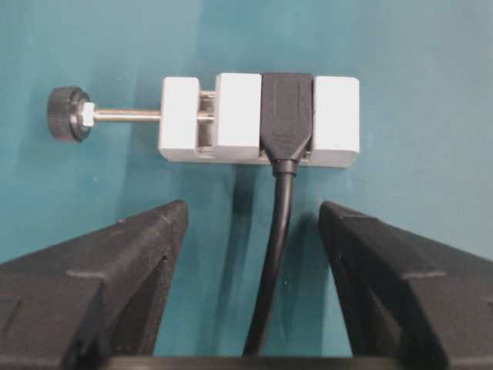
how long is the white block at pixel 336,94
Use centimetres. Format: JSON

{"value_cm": 2.8}

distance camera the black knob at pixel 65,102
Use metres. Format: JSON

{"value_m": 0.152}

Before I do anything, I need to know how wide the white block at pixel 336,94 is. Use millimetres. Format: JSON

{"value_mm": 14}

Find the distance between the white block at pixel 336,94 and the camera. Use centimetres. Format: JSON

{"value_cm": 14.9}

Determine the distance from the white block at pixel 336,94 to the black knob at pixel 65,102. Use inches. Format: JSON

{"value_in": 3.3}

